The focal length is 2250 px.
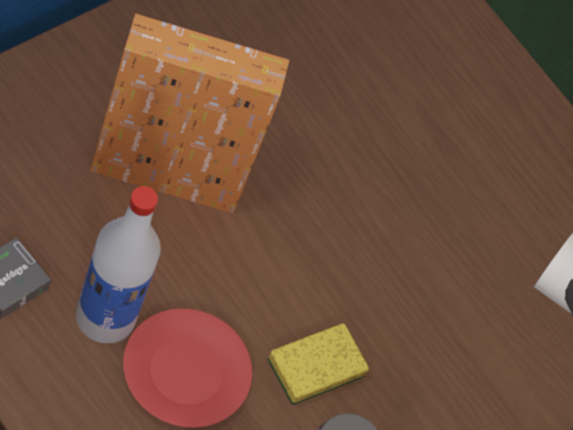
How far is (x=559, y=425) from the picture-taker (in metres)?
2.882

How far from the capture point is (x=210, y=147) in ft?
9.218

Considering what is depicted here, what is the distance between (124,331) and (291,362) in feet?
0.696

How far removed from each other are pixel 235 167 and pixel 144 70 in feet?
0.687

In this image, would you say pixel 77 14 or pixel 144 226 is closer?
pixel 144 226

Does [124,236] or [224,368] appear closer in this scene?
[124,236]

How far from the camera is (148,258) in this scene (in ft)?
8.658

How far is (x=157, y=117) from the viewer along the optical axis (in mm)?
2778

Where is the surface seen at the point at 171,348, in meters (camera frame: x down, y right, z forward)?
(0.166, -0.144, 2.811)

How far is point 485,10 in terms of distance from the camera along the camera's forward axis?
3.186 meters

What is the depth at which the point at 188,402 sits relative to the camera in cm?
277.9

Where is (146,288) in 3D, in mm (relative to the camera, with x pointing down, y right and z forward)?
(89, -169, 2712)

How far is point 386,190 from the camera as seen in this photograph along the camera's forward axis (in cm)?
300.0

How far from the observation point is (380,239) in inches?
116.56

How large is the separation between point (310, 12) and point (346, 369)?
558mm

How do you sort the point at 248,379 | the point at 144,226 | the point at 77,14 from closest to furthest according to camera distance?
the point at 144,226
the point at 248,379
the point at 77,14

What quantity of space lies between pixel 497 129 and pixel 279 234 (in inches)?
14.44

